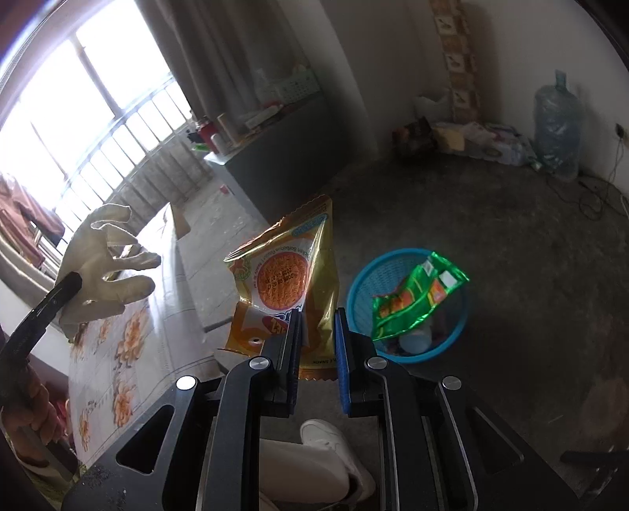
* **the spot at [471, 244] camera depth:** 0.663 meters
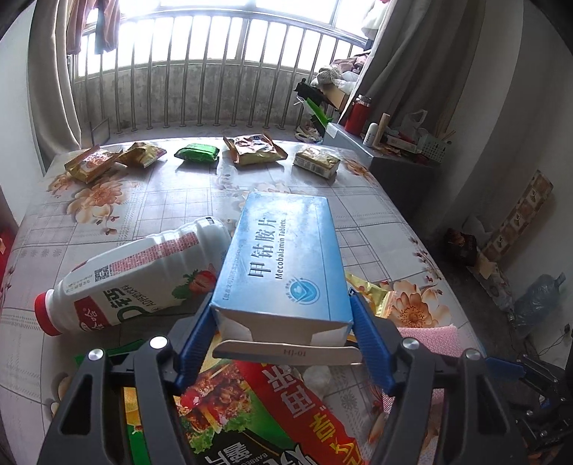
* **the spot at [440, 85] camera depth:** 0.863 meters
